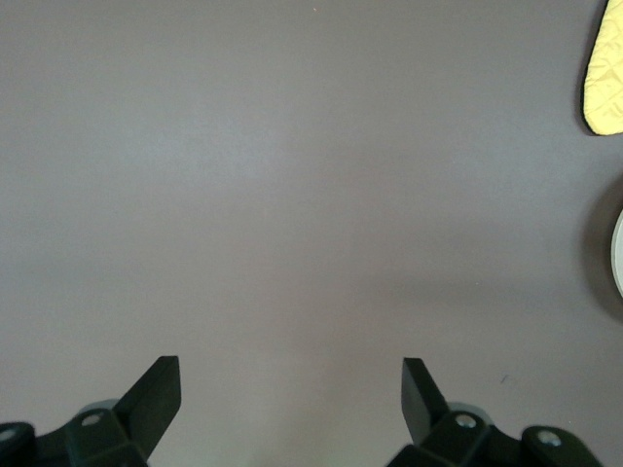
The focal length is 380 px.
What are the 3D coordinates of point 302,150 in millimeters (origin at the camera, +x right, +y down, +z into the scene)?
(-20, -140, 603)

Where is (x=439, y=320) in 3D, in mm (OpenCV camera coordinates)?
(210, 139, 632)

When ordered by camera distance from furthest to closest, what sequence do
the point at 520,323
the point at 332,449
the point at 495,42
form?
the point at 332,449 → the point at 520,323 → the point at 495,42

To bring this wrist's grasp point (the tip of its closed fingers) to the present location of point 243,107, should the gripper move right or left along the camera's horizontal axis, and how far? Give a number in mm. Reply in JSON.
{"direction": "left", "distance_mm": 102}

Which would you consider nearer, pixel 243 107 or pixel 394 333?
pixel 243 107

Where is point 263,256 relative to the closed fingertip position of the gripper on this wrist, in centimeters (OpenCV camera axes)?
(-7.5, -3.1, 46.5)

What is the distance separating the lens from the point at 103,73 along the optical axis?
0.601m

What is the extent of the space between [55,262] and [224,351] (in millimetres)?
331

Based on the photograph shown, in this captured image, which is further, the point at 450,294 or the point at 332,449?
the point at 332,449

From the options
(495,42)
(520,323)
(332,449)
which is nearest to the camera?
(495,42)

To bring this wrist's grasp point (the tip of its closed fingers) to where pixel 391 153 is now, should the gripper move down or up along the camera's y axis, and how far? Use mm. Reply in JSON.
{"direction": "up", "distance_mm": 196}

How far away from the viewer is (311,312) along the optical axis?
0.640 m

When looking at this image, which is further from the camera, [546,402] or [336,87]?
[546,402]

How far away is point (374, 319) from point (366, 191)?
216 mm

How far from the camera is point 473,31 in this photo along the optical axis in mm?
569

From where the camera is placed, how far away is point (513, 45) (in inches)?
22.40

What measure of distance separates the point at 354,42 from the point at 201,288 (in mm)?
468

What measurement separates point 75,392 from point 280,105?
62.9 centimetres

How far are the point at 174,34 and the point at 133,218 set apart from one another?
302 millimetres

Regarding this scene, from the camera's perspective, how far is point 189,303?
25.49 inches

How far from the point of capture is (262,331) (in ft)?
2.127

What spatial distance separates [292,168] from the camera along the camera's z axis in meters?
0.608

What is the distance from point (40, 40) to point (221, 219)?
0.403 meters

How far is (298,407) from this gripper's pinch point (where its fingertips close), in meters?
0.555

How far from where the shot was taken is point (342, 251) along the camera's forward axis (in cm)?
62.2

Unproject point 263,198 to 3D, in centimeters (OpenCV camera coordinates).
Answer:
(-8.4, -6.3, 61.6)

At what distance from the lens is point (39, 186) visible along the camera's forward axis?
2.071 feet
